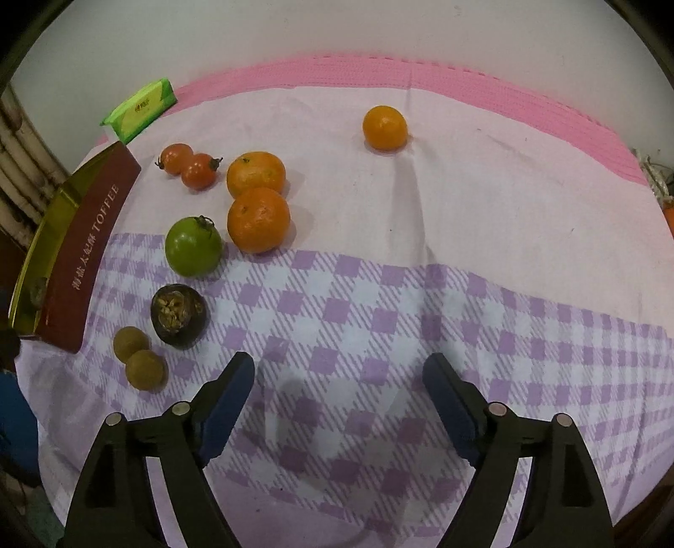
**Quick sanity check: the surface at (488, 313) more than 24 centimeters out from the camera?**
no

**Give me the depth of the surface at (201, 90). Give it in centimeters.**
32.0 centimeters

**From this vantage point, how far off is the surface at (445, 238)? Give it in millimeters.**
140 millimeters

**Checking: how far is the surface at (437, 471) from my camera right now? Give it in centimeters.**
9.4 centimeters

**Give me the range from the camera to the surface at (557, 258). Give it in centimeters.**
13.4 centimeters

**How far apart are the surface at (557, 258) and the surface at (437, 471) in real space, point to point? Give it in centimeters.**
15.8 centimeters

